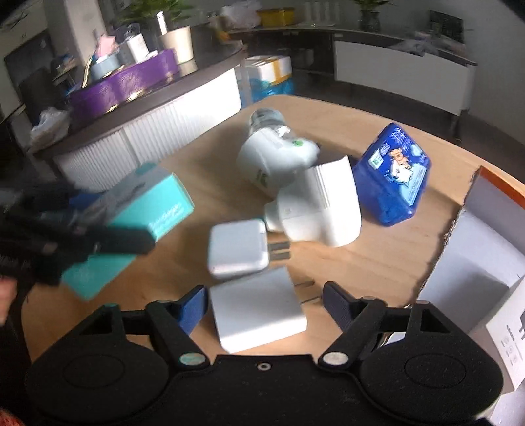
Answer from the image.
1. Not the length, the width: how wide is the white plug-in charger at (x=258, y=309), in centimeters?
4.8 cm
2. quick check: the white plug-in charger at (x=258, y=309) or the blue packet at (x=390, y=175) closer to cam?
the white plug-in charger
